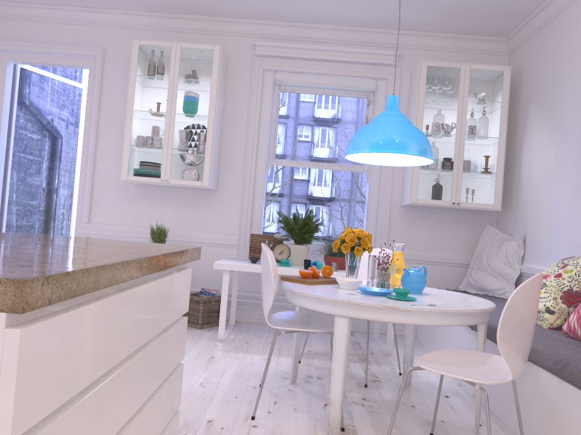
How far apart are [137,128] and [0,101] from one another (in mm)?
1637

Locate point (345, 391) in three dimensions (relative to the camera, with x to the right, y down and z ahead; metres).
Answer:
(0.32, 1.03, 2.96)

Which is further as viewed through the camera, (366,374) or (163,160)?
(163,160)

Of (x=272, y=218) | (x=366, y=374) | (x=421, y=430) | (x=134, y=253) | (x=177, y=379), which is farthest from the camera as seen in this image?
(x=272, y=218)

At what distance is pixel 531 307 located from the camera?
1.85 meters

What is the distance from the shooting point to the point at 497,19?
447 cm

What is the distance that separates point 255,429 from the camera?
91.1 inches

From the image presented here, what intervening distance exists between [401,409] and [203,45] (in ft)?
11.4

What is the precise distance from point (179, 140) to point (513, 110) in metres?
3.11

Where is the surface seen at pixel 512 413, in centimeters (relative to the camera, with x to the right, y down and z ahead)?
(113, 100, 257)

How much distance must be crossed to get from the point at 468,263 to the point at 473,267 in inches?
7.8

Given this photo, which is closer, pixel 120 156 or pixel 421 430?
pixel 421 430

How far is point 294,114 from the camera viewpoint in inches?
200

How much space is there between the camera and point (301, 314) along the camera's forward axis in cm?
288

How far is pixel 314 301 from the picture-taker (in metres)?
2.40

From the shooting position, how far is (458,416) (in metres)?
2.70

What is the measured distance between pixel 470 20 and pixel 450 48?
1.36 feet

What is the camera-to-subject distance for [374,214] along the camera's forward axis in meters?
4.94

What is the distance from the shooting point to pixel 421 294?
2768mm

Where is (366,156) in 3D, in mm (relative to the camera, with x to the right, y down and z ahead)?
(513, -417, 3407)

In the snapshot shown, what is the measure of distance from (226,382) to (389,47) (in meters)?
3.56

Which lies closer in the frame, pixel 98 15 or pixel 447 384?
pixel 447 384

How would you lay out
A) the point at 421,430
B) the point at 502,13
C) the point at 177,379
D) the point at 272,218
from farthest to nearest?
the point at 272,218 > the point at 502,13 > the point at 421,430 > the point at 177,379
